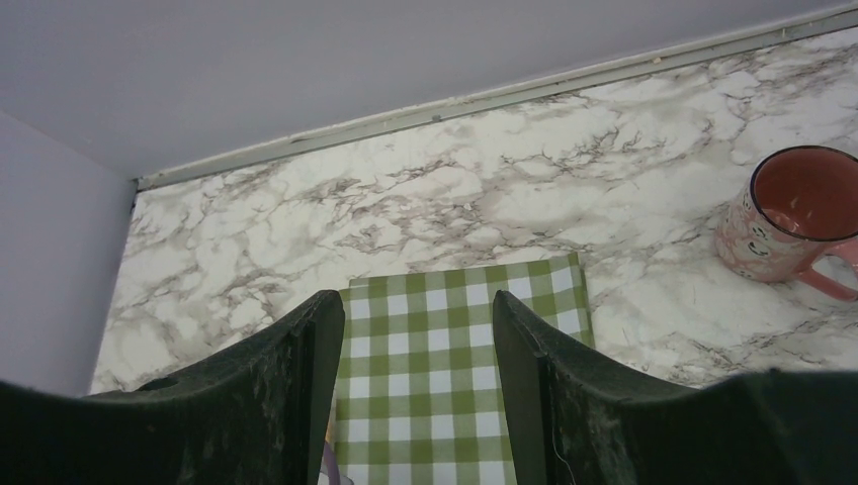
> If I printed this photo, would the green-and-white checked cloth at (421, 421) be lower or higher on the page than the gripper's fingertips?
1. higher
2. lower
2
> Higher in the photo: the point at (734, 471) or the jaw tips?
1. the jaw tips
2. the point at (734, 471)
1
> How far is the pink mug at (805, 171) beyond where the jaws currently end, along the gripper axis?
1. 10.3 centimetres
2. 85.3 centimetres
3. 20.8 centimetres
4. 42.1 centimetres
3
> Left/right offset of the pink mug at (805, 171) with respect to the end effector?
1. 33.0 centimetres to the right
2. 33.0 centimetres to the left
1
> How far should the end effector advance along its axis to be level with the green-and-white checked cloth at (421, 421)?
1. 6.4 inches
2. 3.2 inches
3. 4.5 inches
2
